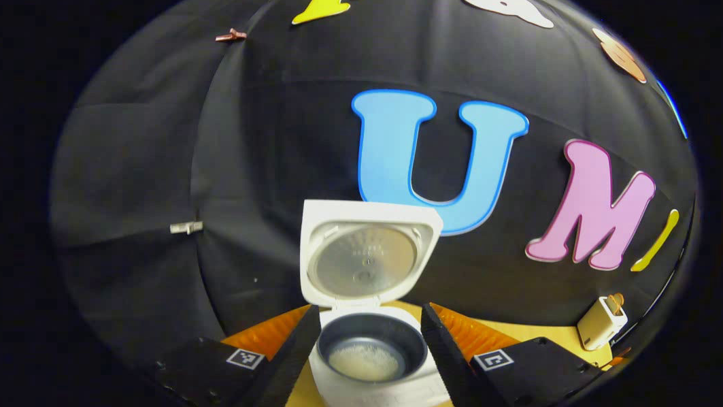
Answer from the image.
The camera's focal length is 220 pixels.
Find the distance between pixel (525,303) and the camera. Roughly 0.412m from the viewpoint.
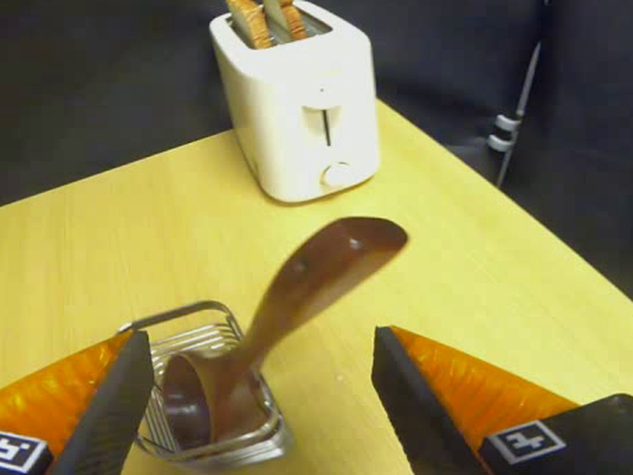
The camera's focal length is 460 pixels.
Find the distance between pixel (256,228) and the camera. Roughly 0.447m from the viewpoint.
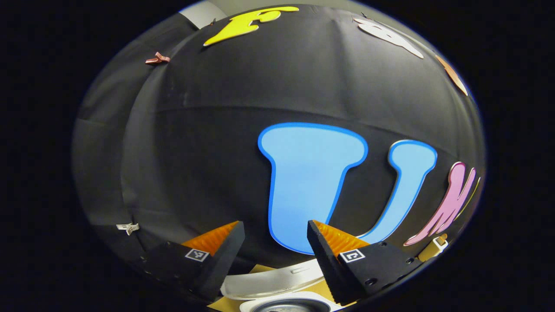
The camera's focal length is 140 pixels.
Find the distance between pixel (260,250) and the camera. Roughly 0.282m from the viewpoint.
